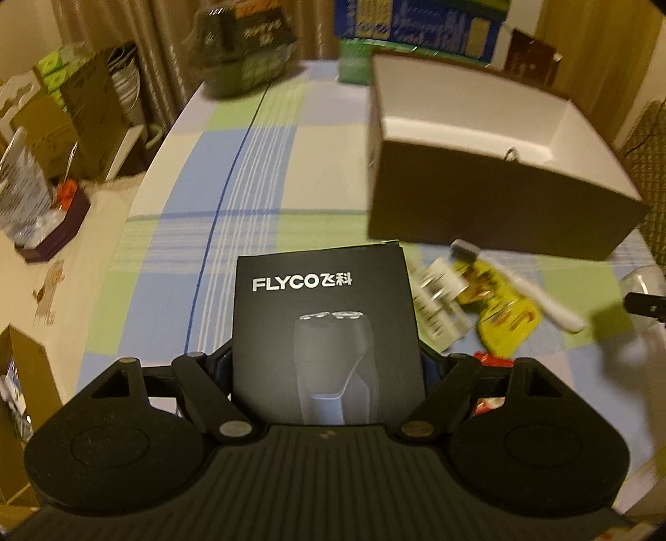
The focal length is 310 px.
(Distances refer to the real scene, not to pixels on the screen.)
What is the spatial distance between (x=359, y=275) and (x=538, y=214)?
0.778 feet

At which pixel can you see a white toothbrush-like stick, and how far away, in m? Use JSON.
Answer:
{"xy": [537, 291], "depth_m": 0.264}

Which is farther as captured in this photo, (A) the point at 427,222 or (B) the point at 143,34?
(B) the point at 143,34

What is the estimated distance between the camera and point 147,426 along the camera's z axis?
5.4 cm

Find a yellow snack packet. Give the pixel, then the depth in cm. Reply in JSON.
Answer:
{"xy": [504, 312], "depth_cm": 26.2}

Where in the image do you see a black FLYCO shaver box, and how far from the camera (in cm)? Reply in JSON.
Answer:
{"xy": [325, 328], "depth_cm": 12.2}

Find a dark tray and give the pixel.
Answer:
(58, 233)

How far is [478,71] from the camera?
349 millimetres

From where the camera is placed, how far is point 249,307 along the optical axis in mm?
128

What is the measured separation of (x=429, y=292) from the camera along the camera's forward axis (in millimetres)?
236

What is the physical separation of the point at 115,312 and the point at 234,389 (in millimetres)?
237

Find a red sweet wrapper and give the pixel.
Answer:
(491,360)

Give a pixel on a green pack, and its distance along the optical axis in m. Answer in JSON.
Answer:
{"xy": [246, 45], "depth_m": 0.401}

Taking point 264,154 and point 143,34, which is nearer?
point 264,154

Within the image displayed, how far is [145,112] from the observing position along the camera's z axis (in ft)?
4.23

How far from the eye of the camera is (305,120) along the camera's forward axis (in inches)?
17.29

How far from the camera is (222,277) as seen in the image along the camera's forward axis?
0.29 meters

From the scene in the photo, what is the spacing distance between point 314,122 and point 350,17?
0.690 ft

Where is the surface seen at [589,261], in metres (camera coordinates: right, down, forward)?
(0.349, -0.005, 0.303)

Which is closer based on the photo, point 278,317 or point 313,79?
point 278,317

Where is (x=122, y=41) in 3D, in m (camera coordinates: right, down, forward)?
(-1.021, -1.113, 0.980)

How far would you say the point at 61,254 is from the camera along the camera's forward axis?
639mm

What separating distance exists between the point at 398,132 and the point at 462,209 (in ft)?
0.71
